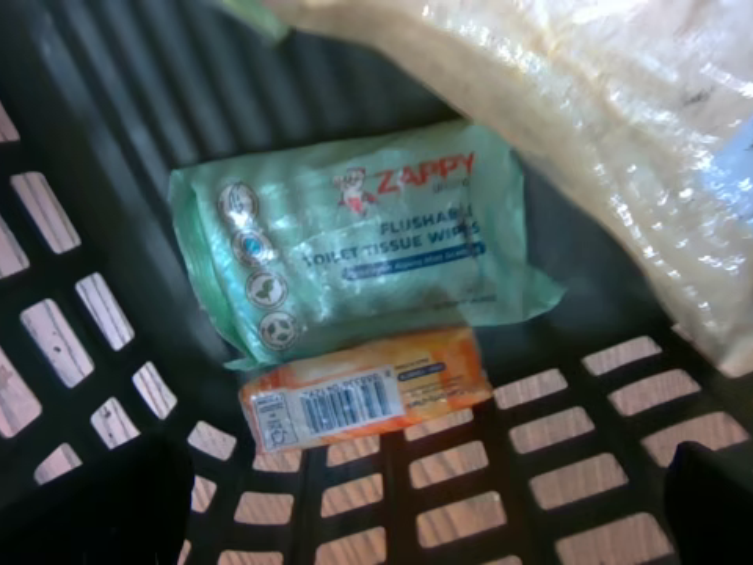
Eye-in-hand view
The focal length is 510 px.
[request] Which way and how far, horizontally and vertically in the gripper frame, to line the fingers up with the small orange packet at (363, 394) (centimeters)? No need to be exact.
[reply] You'd move 2 cm to the left and 3 cm down.
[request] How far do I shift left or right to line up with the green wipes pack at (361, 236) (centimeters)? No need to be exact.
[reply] 2 cm to the left.
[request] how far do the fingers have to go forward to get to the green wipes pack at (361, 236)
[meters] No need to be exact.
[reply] 0.09 m from the fingertips.
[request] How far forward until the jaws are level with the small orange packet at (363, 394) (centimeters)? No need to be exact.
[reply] Roughly 5 cm.
